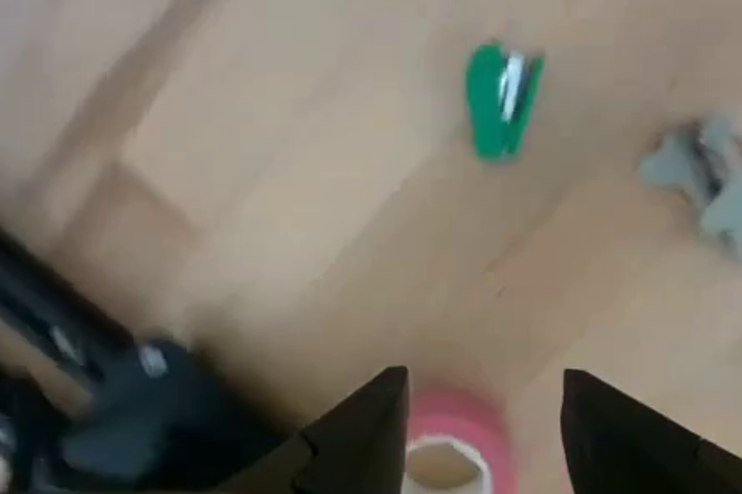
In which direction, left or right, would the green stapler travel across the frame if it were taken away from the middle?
Right
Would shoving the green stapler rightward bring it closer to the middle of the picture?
No
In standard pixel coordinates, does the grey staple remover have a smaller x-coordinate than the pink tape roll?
No
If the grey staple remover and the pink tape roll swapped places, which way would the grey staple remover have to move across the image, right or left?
Left
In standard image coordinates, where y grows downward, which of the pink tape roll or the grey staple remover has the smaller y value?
The grey staple remover
